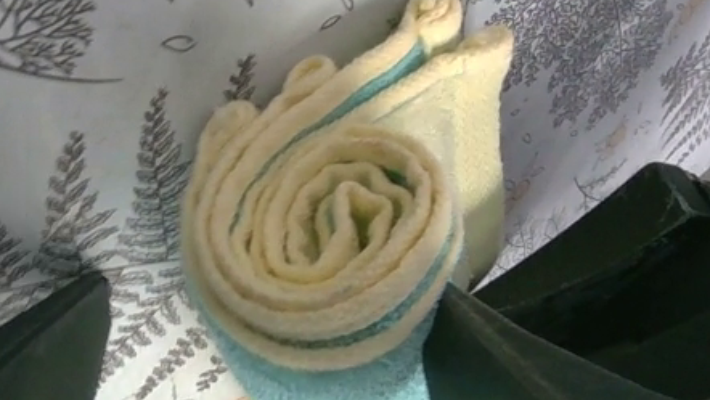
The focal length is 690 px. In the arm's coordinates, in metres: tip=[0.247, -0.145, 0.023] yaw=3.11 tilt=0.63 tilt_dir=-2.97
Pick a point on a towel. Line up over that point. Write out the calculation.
Towel: pixel (342, 190)
Spot straight below the gripper: (260, 288)
Offset right in the image ≈ 0.016 m
Offset up in the image ≈ 0.025 m
Image right, in the arm's axes = (cos(yaw), sin(yaw)) = (cos(3.11), sin(3.11)) = (-1.000, 0.032)
Image up, in the arm's axes = (-sin(yaw), cos(yaw)) = (-0.032, -1.000)
Move = offset right × image right + offset up × image up = 0.016 × (-1.000, 0.032) + 0.025 × (-0.032, -1.000) = (-0.017, -0.024) m
Goal = tip + move = (0.247, -0.145) + (-0.017, -0.024) = (0.230, -0.169) m
Distance to move = √((-0.017)² + (-0.024)²) = 0.029 m
Lined up to begin with (within 0.02 m)? 0.029 ≥ 0.02, so no
